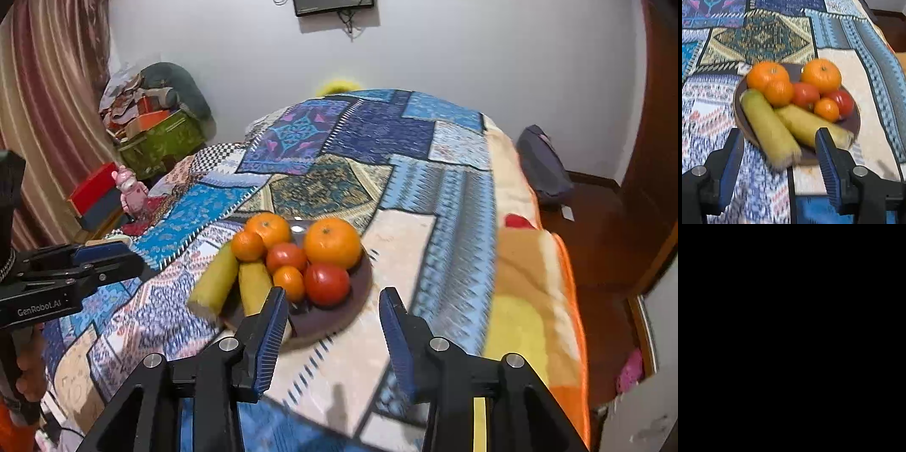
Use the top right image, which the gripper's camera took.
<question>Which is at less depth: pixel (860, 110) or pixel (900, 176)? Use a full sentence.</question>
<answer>In this photo, of pixel (860, 110) and pixel (900, 176), the one closer to the camera is pixel (900, 176).</answer>
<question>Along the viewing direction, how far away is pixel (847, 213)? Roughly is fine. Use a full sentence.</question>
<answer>Seen from the camera, pixel (847, 213) lies at a depth of 7 cm.</answer>
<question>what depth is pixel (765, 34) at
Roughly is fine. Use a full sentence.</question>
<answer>From the look of it, pixel (765, 34) is 39 cm from the camera.</answer>
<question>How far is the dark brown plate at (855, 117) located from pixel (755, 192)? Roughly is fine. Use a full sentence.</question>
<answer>The 3D distance between the dark brown plate at (855, 117) and pixel (755, 192) comes to 19 cm.</answer>
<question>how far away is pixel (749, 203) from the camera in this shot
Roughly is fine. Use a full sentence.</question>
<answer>Looking through the camera, pixel (749, 203) is about 21 cm away.</answer>
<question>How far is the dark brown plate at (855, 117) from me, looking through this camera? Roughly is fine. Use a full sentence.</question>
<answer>From the look of it, the dark brown plate at (855, 117) is 31 cm from the camera.</answer>
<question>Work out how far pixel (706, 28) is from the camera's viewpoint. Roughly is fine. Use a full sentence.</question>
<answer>The camera is separated from pixel (706, 28) by 39 cm.</answer>
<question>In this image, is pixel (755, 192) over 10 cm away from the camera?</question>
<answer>yes</answer>
